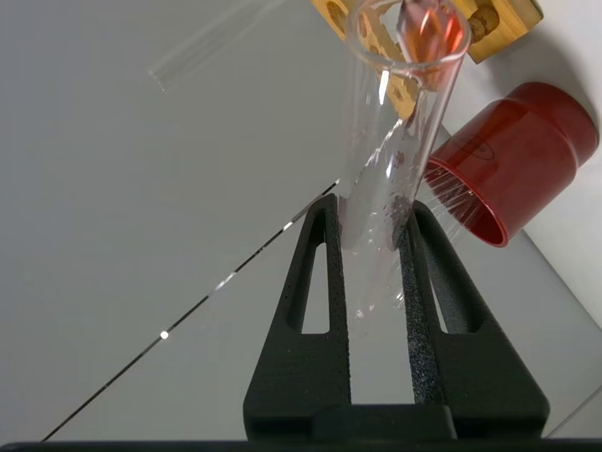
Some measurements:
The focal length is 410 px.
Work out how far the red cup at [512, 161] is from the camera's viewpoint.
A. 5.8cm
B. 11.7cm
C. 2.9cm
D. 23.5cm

D.

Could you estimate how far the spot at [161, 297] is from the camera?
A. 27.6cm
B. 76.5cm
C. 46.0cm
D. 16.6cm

C.

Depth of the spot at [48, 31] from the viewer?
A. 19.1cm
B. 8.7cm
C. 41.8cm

C.

